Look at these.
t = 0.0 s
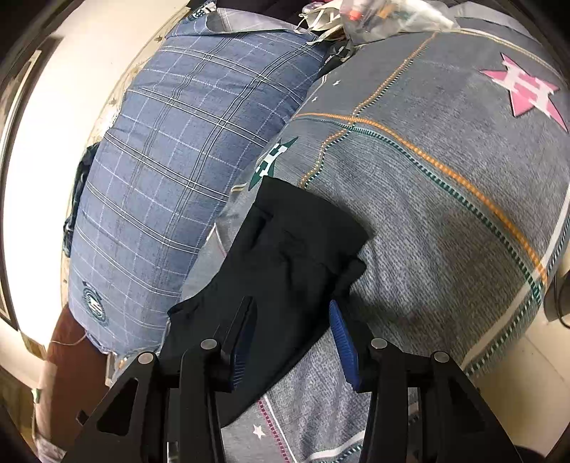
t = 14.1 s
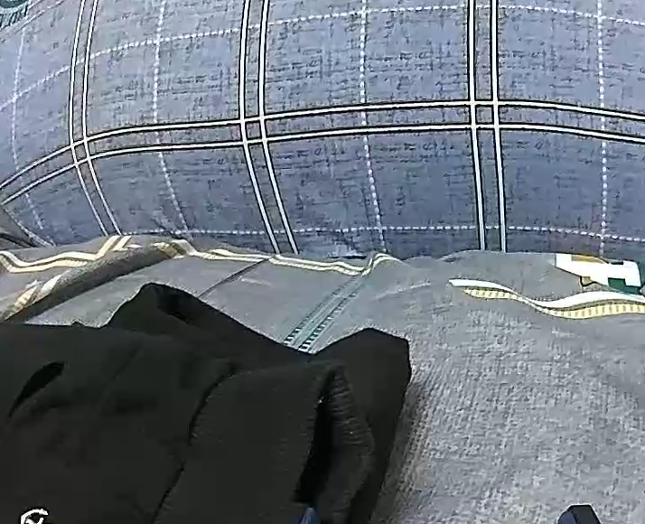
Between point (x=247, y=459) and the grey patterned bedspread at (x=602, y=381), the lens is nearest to point (x=247, y=459).
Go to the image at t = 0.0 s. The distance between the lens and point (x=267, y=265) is 19.3 cm.
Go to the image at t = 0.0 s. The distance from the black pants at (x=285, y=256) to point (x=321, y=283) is 4.5 cm.
